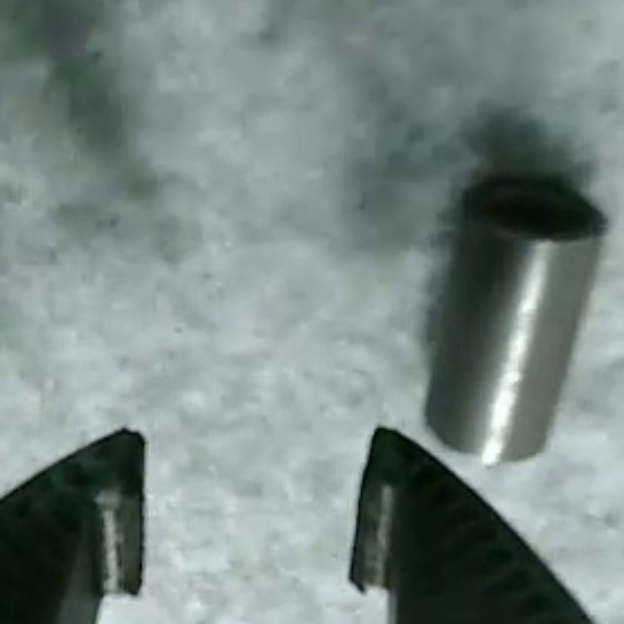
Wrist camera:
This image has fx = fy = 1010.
Operator: How wide is the short metal sleeve from the gripper's point of view? (in inches)
Robot: The short metal sleeve: about 0.7 inches.
Operator: Estimate the camera's range to the short metal sleeve. (in inches)
Robot: 5.0 inches.
Operator: longest dimension the short metal sleeve
(in inches)
Robot: It measures roughly 1.5 inches.
